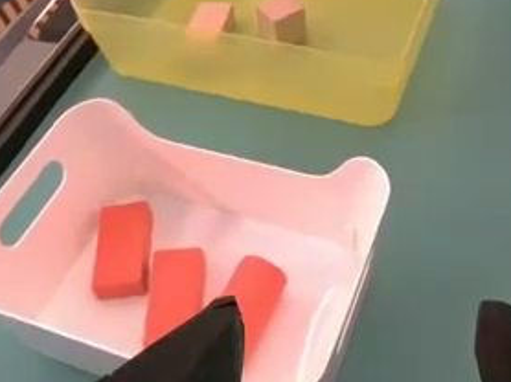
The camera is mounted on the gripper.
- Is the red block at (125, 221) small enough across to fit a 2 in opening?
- Yep
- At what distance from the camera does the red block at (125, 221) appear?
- 15 in
